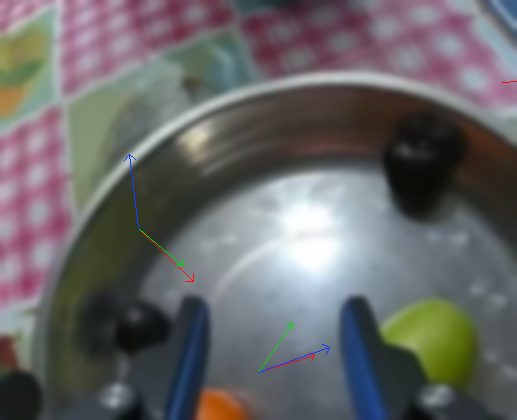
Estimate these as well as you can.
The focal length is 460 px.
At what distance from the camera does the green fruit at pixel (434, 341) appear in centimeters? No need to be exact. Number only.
14
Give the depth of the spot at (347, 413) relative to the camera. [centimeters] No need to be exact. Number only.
17
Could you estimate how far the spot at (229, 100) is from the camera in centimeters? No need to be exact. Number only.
20
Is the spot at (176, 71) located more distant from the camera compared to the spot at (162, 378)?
yes
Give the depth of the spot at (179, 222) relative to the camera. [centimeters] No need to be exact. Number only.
21
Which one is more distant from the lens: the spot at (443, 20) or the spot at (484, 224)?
spot at (443, 20)
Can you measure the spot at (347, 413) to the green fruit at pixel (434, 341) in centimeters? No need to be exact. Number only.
5
